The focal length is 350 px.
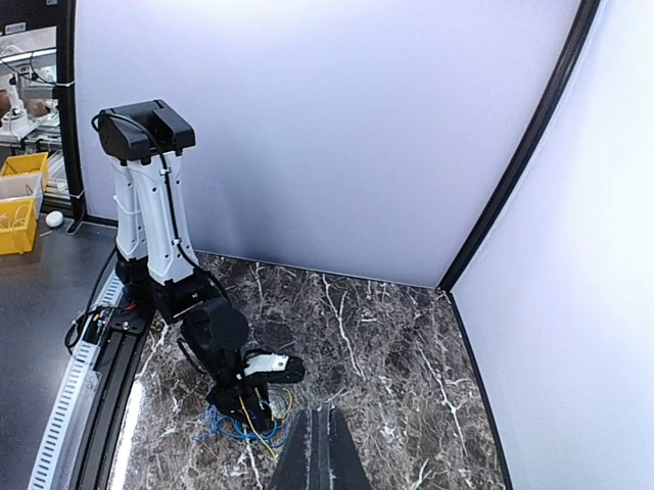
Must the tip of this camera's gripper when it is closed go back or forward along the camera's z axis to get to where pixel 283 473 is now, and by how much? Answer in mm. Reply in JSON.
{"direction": "back", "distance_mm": 31}

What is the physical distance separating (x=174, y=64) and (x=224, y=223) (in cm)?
38.1

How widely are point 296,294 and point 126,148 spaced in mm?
510

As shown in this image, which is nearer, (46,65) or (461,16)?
(461,16)

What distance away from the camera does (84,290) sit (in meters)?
0.616

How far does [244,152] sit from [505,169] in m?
0.603

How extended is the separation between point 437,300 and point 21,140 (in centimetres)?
148.5

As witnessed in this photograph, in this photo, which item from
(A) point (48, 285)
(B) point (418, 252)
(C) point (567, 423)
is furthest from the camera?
(B) point (418, 252)

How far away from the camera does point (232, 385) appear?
1.537 ft

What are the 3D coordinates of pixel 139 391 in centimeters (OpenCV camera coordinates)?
(-30.2, 24.7, 50.7)

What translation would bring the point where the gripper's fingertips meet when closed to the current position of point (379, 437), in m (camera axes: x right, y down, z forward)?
(0.110, 0.290, 0.462)

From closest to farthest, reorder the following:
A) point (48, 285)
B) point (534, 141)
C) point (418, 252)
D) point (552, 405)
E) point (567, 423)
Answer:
point (567, 423) < point (552, 405) < point (48, 285) < point (534, 141) < point (418, 252)

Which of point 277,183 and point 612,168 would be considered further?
point 277,183

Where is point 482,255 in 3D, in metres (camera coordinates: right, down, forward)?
(0.425, 0.025, 0.834)

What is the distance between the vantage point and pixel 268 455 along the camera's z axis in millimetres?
488

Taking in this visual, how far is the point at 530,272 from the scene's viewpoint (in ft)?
2.135

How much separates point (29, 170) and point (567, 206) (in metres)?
1.364

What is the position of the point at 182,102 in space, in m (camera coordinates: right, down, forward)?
(-0.268, -0.284, 0.621)

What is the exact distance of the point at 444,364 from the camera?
0.715 m

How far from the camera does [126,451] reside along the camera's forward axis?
0.421 metres

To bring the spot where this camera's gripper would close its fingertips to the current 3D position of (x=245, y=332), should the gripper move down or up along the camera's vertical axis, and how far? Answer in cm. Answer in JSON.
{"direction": "down", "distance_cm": 6.3}

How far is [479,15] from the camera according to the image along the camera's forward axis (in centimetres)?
52.2

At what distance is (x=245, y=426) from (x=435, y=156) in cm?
65.4

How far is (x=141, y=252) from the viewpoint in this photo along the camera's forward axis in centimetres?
54.4

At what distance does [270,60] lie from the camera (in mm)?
582

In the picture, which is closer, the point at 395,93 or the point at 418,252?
the point at 395,93

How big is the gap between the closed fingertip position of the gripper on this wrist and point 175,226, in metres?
0.399
